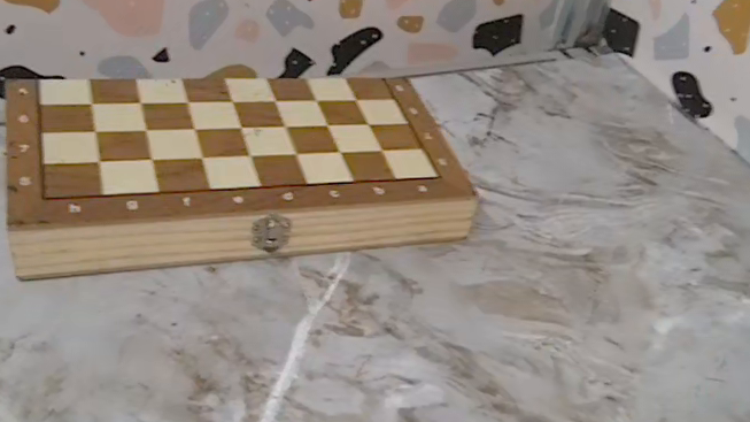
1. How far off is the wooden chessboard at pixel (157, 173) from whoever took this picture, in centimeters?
Around 39.2 cm.
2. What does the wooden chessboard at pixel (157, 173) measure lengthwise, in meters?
0.236 m.
